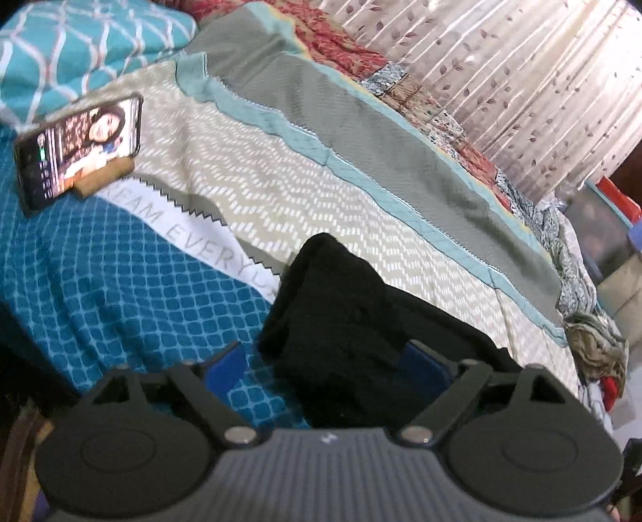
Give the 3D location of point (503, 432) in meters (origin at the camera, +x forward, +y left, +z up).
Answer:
(0.054, -0.040, -0.036)

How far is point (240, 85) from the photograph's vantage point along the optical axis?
19.29 inches

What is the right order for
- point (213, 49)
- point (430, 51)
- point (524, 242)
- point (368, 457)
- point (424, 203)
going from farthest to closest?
point (430, 51) → point (524, 242) → point (424, 203) → point (213, 49) → point (368, 457)

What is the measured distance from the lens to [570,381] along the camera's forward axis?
54.1 cm

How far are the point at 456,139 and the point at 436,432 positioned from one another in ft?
3.834

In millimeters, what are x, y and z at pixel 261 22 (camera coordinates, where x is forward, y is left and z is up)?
(503, 156, 592)

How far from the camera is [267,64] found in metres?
0.532

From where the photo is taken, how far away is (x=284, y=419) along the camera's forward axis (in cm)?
18.0

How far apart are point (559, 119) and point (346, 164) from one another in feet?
4.538

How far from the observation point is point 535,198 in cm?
133.3

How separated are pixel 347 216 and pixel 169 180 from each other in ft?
0.766

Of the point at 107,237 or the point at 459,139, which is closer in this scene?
the point at 107,237

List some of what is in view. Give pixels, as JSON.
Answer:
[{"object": "teal patterned pillow", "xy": [80, 44]}, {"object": "lit phone", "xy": [80, 149]}, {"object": "pants", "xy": [341, 305]}]

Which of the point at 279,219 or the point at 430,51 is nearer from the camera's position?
the point at 279,219

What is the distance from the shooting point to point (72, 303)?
0.138 m

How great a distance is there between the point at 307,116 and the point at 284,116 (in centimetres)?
5.6

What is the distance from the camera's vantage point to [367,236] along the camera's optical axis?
1.298 feet

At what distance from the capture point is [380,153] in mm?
631
